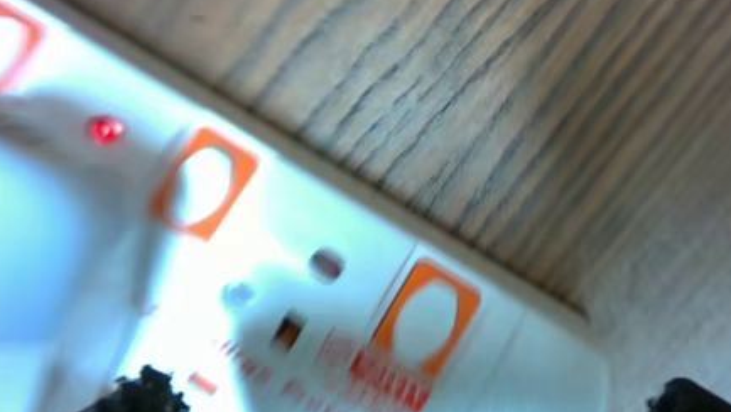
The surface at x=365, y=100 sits 13 cm from the camera.
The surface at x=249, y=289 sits 12 cm from the camera.
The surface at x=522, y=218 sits 13 cm from the camera.
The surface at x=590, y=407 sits 11 cm from the camera.
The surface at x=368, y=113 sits 13 cm from the camera.
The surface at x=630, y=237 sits 12 cm from the camera.
